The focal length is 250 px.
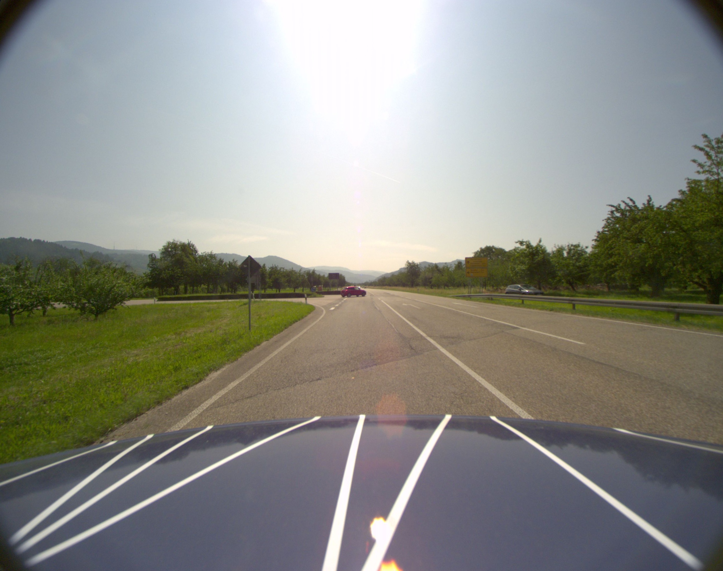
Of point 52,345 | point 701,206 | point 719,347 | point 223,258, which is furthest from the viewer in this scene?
point 223,258

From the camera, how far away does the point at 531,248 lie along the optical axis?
94.2 feet

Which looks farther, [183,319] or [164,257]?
[164,257]

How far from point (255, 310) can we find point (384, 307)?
10.6m

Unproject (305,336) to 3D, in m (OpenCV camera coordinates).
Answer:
(-1.97, 1.65, 8.71)

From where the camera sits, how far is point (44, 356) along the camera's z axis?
25.5 ft

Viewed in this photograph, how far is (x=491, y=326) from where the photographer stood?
977cm

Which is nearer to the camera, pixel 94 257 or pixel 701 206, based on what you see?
pixel 701 206

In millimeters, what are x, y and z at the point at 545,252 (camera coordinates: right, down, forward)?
(19520, -3799, 27139)

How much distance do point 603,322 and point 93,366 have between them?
1690 centimetres

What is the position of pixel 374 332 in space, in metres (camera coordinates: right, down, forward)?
(0.40, 1.56, 8.93)

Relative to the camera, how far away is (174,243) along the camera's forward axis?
65066mm

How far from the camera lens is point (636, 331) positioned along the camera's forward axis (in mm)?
8022

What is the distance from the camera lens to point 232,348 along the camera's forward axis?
7066mm

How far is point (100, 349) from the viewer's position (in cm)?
836

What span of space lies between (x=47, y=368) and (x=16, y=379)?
4.31ft

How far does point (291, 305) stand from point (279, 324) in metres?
11.2

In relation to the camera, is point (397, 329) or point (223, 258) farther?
point (223, 258)

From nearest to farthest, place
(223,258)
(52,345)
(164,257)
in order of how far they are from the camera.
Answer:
(52,345) < (164,257) < (223,258)

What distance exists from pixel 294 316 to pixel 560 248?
101 feet

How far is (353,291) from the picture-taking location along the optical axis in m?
36.2

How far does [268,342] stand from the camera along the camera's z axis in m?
7.87

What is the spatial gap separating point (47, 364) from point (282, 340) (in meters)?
6.07
